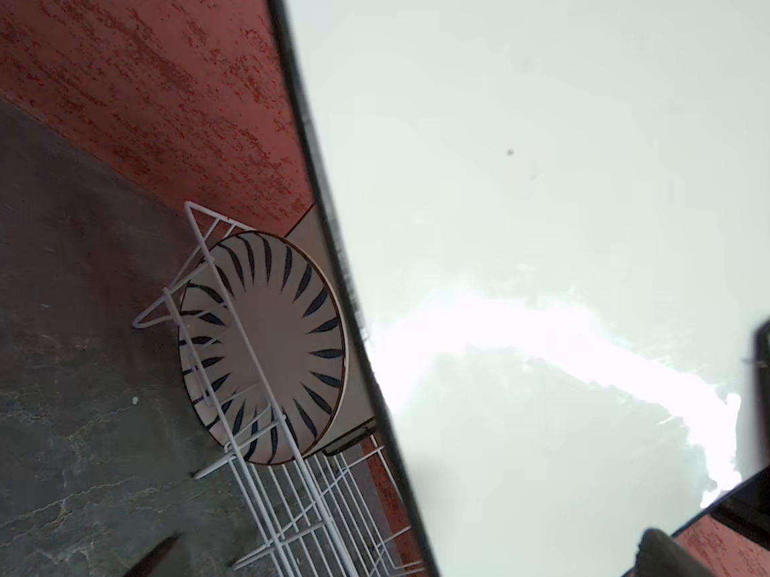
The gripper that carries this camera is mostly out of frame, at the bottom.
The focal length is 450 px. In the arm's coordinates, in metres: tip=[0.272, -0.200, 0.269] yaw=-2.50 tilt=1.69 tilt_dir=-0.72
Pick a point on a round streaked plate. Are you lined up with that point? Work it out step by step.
Round streaked plate: at (287, 305)
Going straight down, the gripper lands: below the image
Error right in the image ≈ -0.039 m
Error up in the image ≈ 0.319 m
Image right, in the arm's axes = (cos(yaw), sin(yaw)) = (cos(-2.50), sin(-2.50)) = (-0.801, -0.598)
Image up, in the arm's axes = (-sin(yaw), cos(yaw)) = (0.598, -0.801)
Move = error right × image right + error up × image up = -0.039 × (-0.801, -0.598) + 0.319 × (0.598, -0.801) = (0.222, -0.232) m
Target = tip + move = (0.272, -0.200) + (0.222, -0.232) = (0.494, -0.432) m
Length of the move = √(0.222² + (-0.232)²) = 0.321 m
Lined up (within 0.02 m)? 0.321 ≥ 0.02, so no
